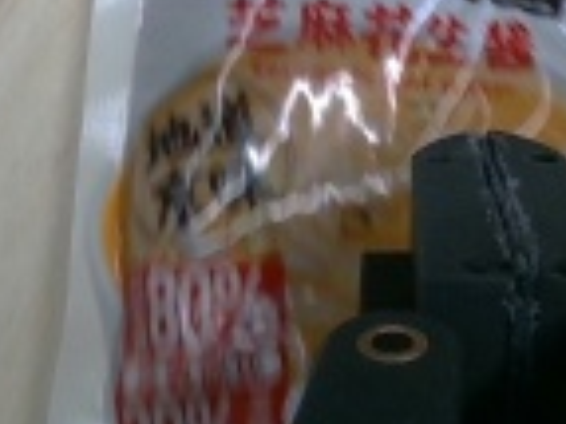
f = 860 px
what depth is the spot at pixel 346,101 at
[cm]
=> ~11.3 cm
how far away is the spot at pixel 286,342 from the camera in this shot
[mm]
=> ~99 mm
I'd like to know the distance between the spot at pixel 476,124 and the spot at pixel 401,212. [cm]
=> ~2.1 cm
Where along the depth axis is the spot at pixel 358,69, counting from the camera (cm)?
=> ~11.5 cm
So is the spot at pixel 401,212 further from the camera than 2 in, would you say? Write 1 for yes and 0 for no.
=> 1
